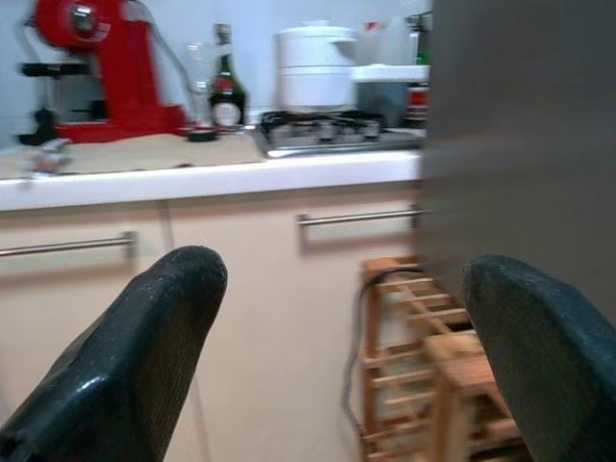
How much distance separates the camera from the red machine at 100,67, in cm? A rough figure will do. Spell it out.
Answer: eighty-one centimetres
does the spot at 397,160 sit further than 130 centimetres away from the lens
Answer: no
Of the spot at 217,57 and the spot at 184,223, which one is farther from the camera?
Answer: the spot at 217,57
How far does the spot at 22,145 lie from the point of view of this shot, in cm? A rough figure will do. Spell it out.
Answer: eighty-one centimetres
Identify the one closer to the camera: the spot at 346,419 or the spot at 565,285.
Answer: the spot at 565,285
